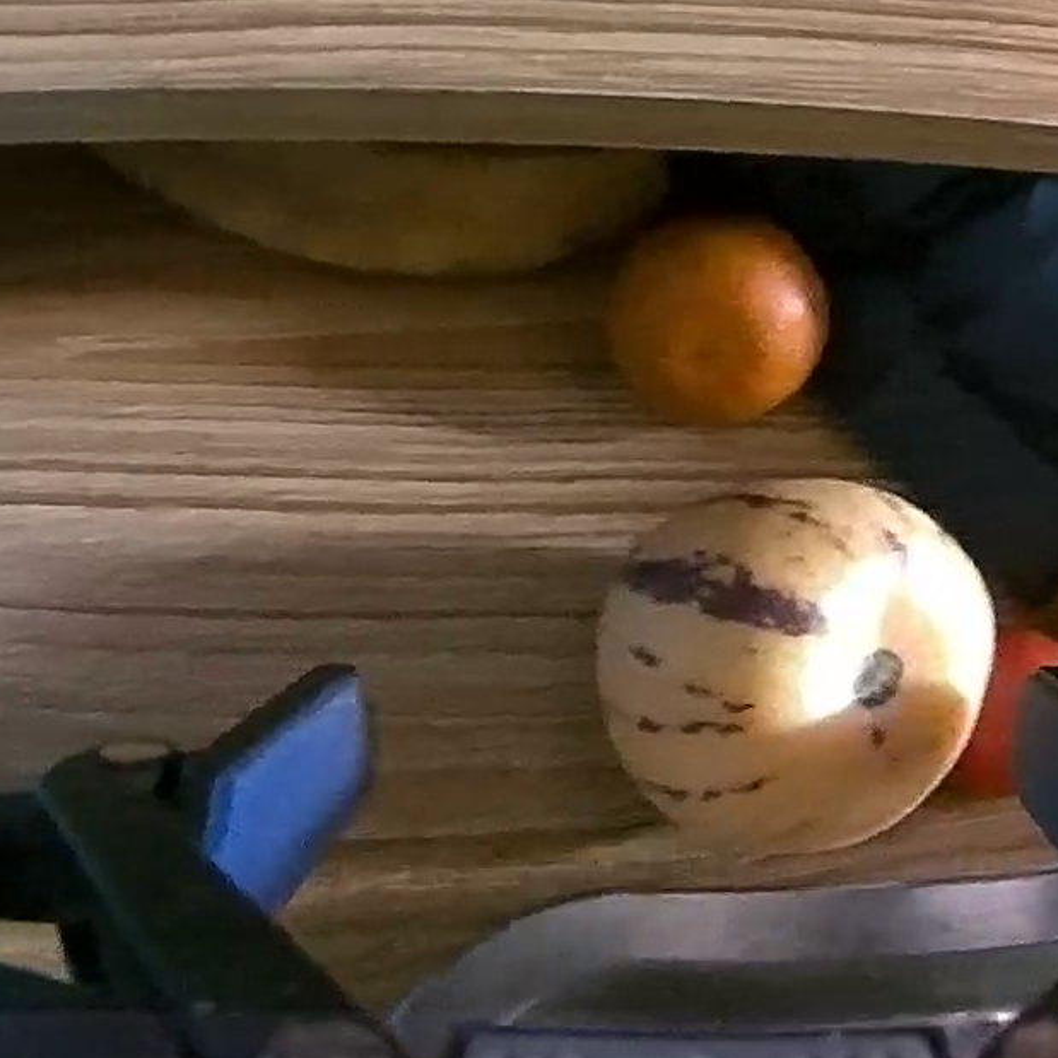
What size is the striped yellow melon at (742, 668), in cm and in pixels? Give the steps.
Real span ≈ 5.1 cm
Edges: (595, 668), (993, 668)
Span in the image = 993 - 595 = 398 px
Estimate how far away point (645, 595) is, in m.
0.147
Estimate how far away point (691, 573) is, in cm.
14.5
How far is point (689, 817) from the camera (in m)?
0.146
